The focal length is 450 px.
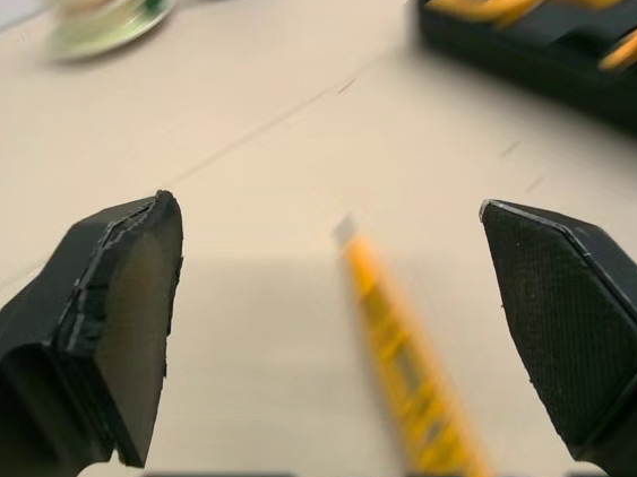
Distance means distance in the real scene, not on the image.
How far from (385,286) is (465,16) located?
18.7 centimetres

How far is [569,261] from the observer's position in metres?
0.069

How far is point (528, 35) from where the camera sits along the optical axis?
25.3 cm

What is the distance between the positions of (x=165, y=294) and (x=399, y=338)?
0.108m

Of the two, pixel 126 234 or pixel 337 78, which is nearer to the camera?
pixel 126 234

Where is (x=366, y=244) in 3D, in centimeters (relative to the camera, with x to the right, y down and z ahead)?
(2.2, 0.3, 21.1)

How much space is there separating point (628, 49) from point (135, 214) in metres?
0.258

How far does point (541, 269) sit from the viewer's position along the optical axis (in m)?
0.077

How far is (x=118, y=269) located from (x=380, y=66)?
0.976ft

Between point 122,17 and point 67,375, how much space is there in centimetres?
43.1

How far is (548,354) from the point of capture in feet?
0.246

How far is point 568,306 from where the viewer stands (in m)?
0.069

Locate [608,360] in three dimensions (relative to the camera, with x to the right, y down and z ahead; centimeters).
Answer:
(4.0, 1.7, 6.2)

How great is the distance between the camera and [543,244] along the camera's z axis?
7.6 cm

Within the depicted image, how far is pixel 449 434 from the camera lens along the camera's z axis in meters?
0.136

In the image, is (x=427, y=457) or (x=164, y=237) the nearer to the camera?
(x=164, y=237)

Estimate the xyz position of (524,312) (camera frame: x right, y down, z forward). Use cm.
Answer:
(3.8, 1.4, 8.3)

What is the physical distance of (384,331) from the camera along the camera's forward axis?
0.173 metres

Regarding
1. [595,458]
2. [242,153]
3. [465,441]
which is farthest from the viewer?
[242,153]

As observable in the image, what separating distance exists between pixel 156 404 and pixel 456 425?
0.098 meters

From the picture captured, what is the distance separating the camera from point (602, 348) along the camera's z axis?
63 mm

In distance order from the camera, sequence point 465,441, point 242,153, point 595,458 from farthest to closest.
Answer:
point 242,153, point 465,441, point 595,458

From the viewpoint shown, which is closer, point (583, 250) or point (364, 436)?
point (583, 250)
